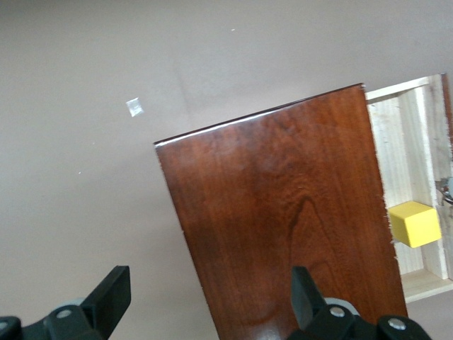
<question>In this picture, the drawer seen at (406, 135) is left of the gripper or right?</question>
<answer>It's right for the drawer seen at (406, 135).</answer>
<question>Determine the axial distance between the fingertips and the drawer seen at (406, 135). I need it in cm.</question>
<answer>26.1 cm forward.</answer>
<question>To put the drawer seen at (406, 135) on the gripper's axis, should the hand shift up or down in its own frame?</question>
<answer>In the end effector's frame, the vertical direction toward the drawer seen at (406, 135) is up.</answer>
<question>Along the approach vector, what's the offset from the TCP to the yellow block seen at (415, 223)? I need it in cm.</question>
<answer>Approximately 23.0 cm.</answer>
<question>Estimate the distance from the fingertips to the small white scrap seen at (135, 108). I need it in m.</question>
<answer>The gap is 0.426 m.</answer>
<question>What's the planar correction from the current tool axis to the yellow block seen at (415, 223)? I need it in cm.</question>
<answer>Move 28.1 cm to the right and 3.1 cm down.</answer>
